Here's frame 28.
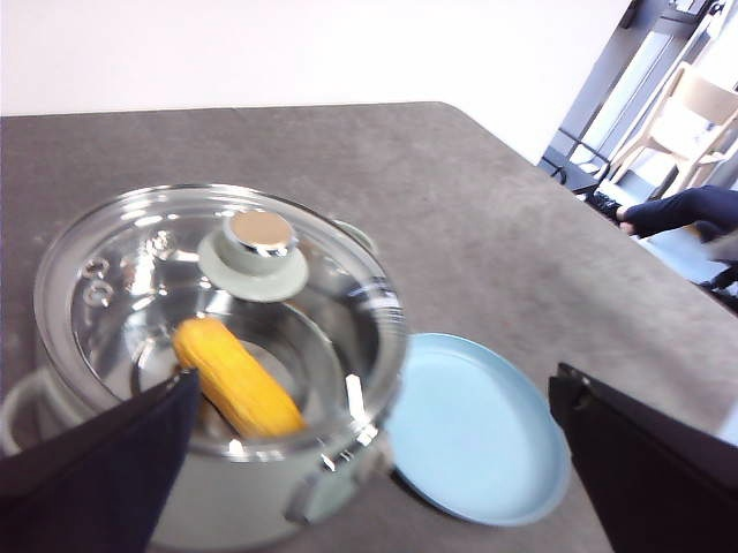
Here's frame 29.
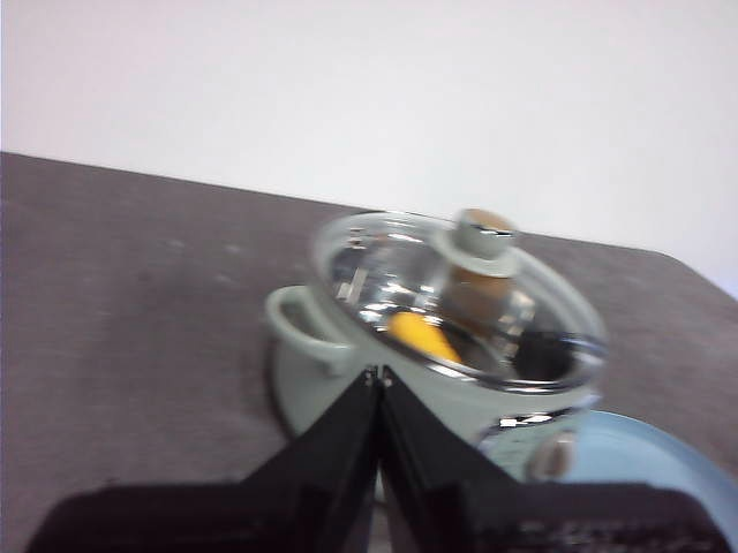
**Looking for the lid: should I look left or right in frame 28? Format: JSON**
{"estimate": "left"}

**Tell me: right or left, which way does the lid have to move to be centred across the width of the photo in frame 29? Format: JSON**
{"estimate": "left"}

